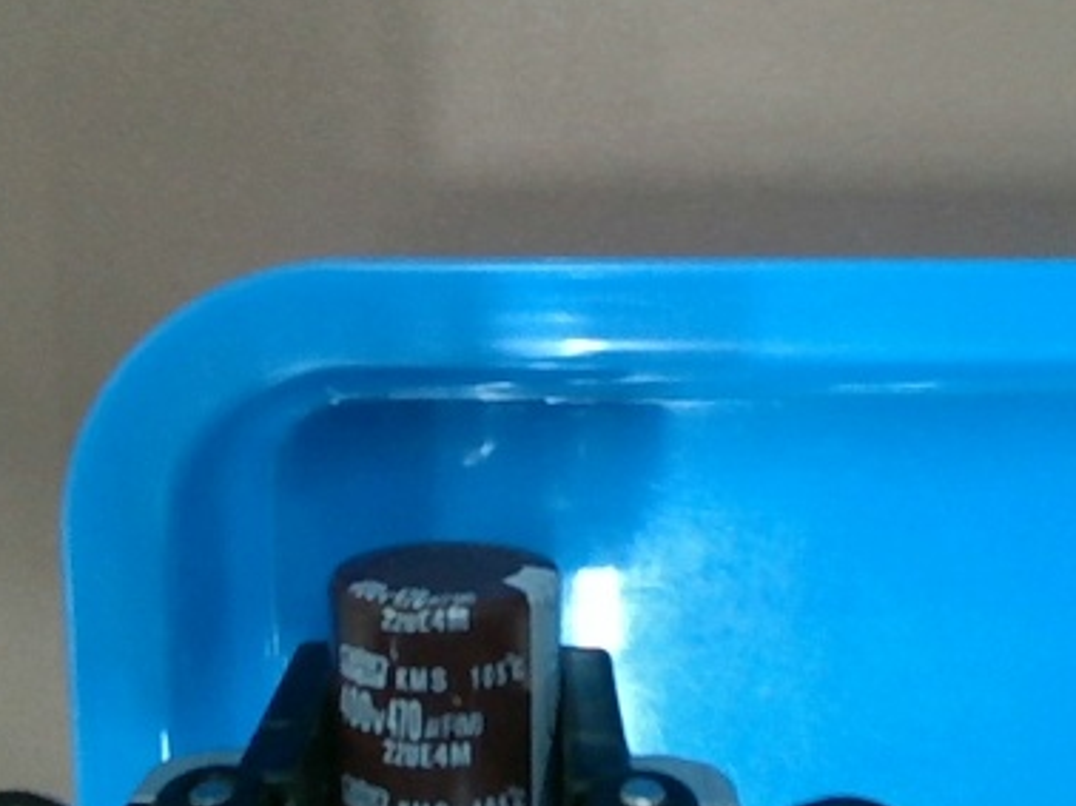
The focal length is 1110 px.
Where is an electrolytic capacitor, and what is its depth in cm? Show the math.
Position in the image: (442, 756)
Edges: (337, 760), (550, 760)
Apparent span = 550 - 337 = 213 px
True span: about 2.6 cm
Depth = focal length * true span / apparent span = 1110 * 2.6 / 213 = 13.5 cm
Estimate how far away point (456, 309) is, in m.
0.137
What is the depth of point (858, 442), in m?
0.178
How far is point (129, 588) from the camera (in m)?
0.135
